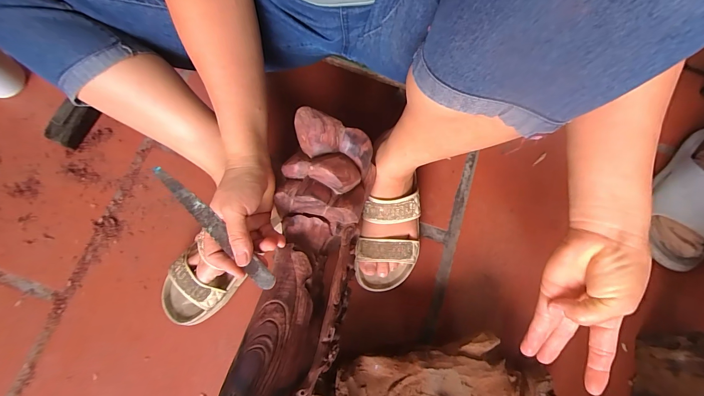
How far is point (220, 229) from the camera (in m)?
0.332
